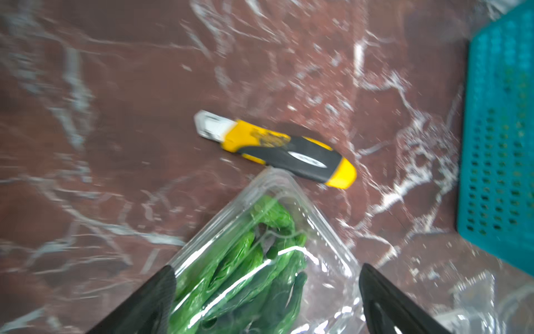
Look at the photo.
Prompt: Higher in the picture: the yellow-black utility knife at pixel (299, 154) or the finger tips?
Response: the yellow-black utility knife at pixel (299, 154)

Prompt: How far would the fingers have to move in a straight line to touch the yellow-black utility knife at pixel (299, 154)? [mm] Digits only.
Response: 102

